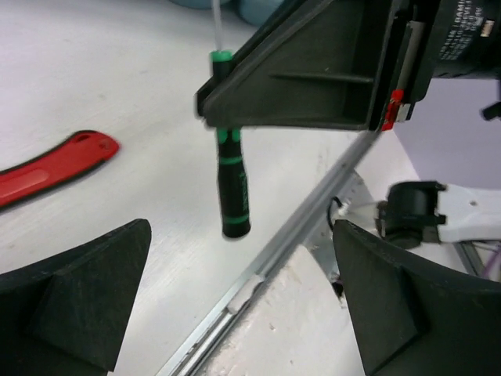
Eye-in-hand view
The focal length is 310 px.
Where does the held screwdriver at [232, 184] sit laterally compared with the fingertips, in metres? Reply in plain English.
Measured sideways from the fingers, the position of the held screwdriver at [232, 184] is 0.004 m left.
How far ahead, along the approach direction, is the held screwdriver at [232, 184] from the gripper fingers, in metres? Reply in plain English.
The gripper's remaining advance to be level with the held screwdriver at [232, 184] is 0.019 m.
